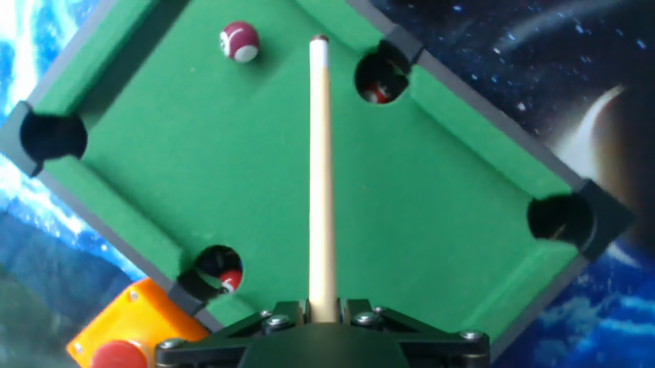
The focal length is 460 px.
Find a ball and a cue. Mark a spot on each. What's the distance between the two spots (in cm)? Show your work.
Ball: pixel (239, 39), depth ~ 28.7 cm
Cue: pixel (323, 313), depth ~ 16.0 cm
Offset across the image ~ 14.4 cm
Depth offset = 28.7 - 16.0 = 12.7 cm
Distance = sqrt(offset across the image**2 + depth offset**2) = sqrt(14.4**2 + 12.7**2) = 19.2 cm
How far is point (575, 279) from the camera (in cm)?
34.8
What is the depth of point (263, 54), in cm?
30.8
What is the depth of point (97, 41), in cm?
30.4
